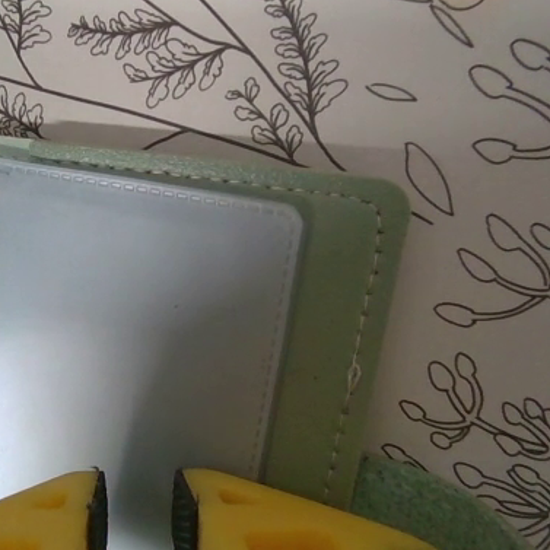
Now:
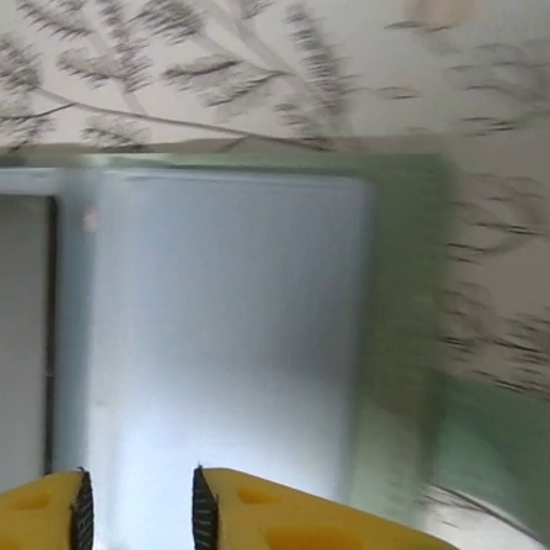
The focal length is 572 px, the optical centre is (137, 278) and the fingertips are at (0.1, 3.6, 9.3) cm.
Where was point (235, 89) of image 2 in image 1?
[168, 63]
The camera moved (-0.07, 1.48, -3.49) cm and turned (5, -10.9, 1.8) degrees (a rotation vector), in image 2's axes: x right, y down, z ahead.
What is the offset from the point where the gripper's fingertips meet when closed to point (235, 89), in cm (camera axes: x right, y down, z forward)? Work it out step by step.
Match in image 1: (168, 63)
Lens distortion: small
Without the rotation = (168, 63) rotated by (-5, 10.9, -1.8) degrees = (271, 111)
Disparity in x = 271 − 235 = 36 px
Pixels from centre = 271 − 137 = 134 px
Depth = (focal length × move right − pixels from centre × move ahead) ÷ disparity = (572 × (-0.07) − 134 × (-3.49)) ÷ 36 = (-40.04 − (-467.66)) ÷ 36 = 427.62 ÷ 36 = 11.9 cm
Right of the camera = (x − centre x) × depth ÷ focal length = (235 − 137) × 11.9 ÷ 572 = 2.0 cm
Down from the camera = (y − centre y) × depth ÷ focal length = (89 − 278) × 11.9 ÷ 572 = -3.9 cm
Offset = (right, down, depth) − fingertips = (2.0, -3.9, 11.9) − (0.1, 3.6, 9.3) = (1.9, -7.5, 2.6) cm
Between the fingers? no
